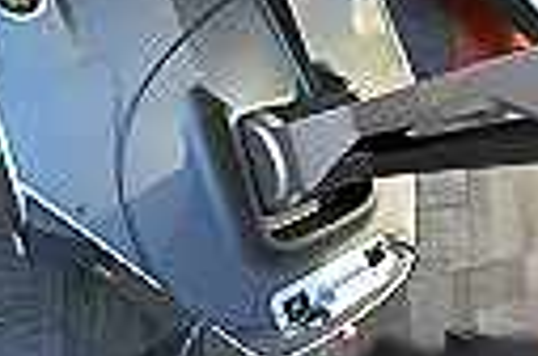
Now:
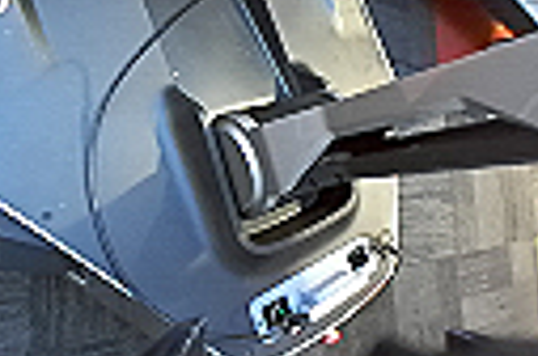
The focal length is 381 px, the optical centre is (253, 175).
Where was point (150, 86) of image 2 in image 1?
[178, 86]
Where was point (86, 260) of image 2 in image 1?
[116, 252]
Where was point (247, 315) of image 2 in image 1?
[269, 310]
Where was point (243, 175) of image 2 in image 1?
[268, 172]
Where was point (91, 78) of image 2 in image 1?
[122, 77]
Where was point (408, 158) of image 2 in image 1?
[431, 158]
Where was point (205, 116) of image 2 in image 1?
[231, 115]
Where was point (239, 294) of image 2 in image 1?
[260, 289]
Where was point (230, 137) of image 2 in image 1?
[256, 135]
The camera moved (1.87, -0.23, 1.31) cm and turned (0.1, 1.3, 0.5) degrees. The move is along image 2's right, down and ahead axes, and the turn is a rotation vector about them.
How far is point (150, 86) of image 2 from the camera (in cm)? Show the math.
Match in image 1: (178, 86)
Lens distortion: small
With the camera's turn undone = (178, 86) rotated by (-0.1, -1.3, -0.5) degrees = (168, 87)
Disparity in x = 168 - 150 = 18 px
Pixels from centre = 168 - 253 = -85 px
Depth = (focal length × move right - pixels from centre × move ahead) / disparity = (381 × 1.87 - (-85) × 1.31) / 18 = (712.47 - (-111.35)) / 18 = 823.82 / 18 = 45.8 cm
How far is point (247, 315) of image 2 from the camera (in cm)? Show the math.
Match in image 1: (269, 310)
Lens distortion: small
With the camera's turn undone = (269, 310) rotated by (-0.1, -1.3, -0.5) degrees = (262, 311)
Disparity in x = 262 - 247 = 15 px
Pixels from centre = 262 - 253 = 9 px
Depth = (focal length × move right - pixels from centre × move ahead) / disparity = (381 × 1.87 - 9 × 1.31) / 15 = (712.47 - 11.79) / 15 = 700.68 / 15 = 46.7 cm
